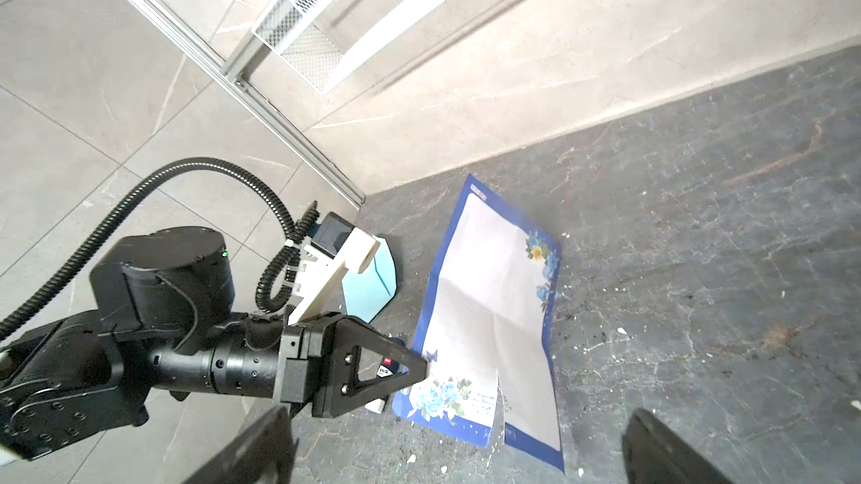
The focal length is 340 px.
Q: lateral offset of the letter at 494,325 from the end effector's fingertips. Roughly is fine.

Right 38 millimetres

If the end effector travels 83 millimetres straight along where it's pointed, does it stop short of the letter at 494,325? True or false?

True

